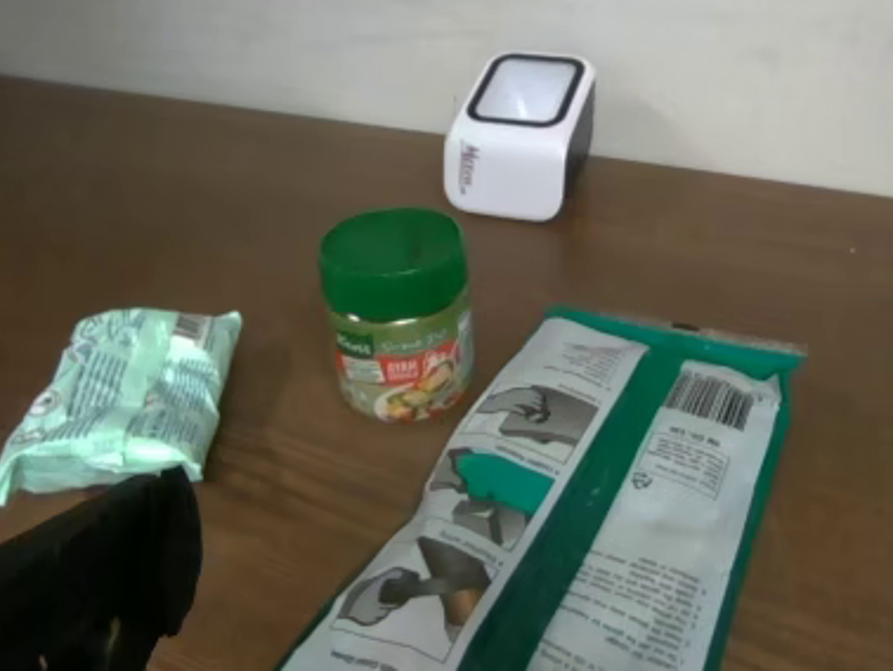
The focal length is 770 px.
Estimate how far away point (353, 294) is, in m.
0.328
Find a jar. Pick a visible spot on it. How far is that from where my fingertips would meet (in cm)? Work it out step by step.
Where the fingertips would meet: at (553, 524), depth ≈ 9.5 cm
Jar: at (390, 253), depth ≈ 33.8 cm
Forward = object depth - fingertip depth = 33.8 - 9.5 = 24.3 cm
Right of the fingertips ≈ -7.2 cm
Down from the fingertips ≈ -3.0 cm
Total distance = sqrt(forward^2 + right^2 + down^2) = sqrt(24.3^2 + (-7.2)^2 + (-3.0)^2) = 25.5 cm
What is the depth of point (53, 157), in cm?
66.4
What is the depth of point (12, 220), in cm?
55.9
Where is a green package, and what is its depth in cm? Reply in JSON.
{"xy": [558, 565], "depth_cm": 27.6}
